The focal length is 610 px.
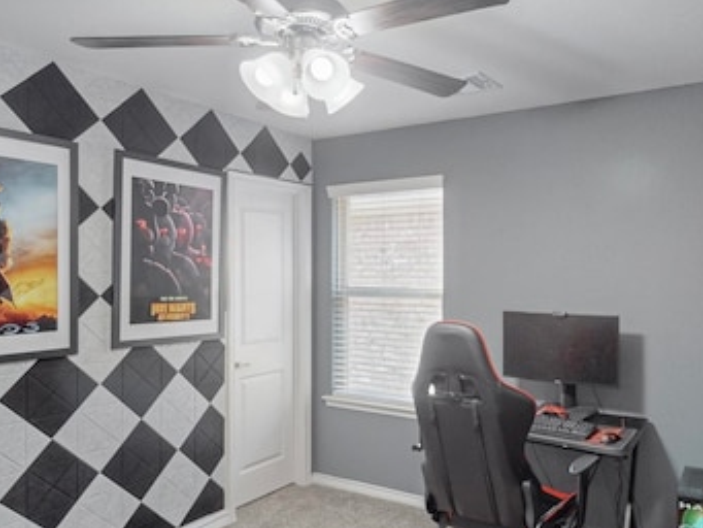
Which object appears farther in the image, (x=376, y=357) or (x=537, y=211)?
(x=376, y=357)

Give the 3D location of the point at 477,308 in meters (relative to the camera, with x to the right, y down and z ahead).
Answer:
(0.75, 0.26, 3.53)

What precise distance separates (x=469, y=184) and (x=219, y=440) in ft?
6.80

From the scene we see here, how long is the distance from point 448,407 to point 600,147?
5.69 ft

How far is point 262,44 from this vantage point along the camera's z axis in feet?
5.88

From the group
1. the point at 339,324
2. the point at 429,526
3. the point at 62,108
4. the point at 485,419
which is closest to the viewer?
the point at 485,419

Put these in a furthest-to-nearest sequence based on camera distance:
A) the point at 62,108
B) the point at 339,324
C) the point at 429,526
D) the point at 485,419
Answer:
the point at 339,324, the point at 429,526, the point at 62,108, the point at 485,419

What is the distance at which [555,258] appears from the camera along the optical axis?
3.26 metres

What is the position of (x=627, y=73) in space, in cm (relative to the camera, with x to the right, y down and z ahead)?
(128, -88, 274)

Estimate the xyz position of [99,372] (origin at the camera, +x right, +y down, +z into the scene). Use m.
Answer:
(-1.18, 0.51, 3.00)

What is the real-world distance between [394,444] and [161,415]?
4.69ft

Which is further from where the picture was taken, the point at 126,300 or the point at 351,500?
the point at 351,500

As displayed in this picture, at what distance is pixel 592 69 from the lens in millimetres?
2706

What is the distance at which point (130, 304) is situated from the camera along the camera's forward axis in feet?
10.2

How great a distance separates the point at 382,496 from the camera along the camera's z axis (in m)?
3.88

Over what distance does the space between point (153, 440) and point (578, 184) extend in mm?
2589

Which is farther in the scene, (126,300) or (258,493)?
(258,493)

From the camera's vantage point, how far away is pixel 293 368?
163 inches

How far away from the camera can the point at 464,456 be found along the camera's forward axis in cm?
224

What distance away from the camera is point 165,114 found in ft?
10.9

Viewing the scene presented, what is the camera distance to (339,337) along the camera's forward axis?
163 inches

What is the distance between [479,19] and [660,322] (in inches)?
68.9

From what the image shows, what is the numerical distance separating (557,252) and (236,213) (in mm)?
1880
